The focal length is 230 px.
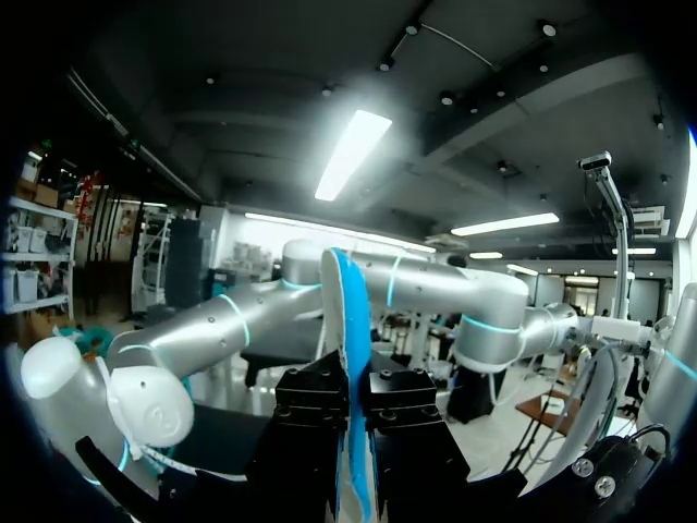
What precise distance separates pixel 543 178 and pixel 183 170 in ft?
19.622

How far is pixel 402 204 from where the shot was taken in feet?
14.408

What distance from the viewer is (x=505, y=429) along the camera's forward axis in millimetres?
614

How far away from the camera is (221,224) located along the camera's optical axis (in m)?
4.639

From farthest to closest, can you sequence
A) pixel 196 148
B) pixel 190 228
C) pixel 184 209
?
pixel 184 209
pixel 196 148
pixel 190 228

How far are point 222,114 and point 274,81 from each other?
78.0 centimetres

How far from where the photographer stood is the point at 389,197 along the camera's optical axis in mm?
4218

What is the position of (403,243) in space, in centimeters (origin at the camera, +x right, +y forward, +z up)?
(112.7, 527.5, 56.8)

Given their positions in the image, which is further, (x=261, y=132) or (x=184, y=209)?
(x=184, y=209)

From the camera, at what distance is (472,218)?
13.500 ft

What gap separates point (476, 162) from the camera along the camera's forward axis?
2.655m

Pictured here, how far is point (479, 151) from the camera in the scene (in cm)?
235.5

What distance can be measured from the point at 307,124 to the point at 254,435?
2721 mm

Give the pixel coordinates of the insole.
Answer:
(339, 316)

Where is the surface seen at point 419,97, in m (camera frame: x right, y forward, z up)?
(0.628, 1.724, 1.654)

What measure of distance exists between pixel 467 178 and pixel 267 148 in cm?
291.9

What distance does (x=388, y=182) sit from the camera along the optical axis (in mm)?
3299

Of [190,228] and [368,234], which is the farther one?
[368,234]
